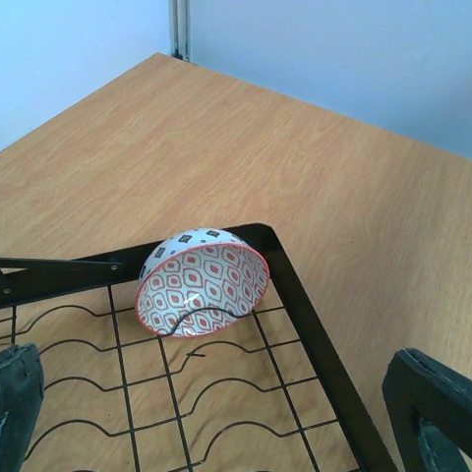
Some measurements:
The patterned bowl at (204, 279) sits on which side of the fingers, left or right?
A) right
B) left
B) left
how much further forward from fingertips to the patterned bowl
A) 25.0 centimetres
B) 36.8 centimetres
C) 17.0 centimetres
A) 25.0 centimetres
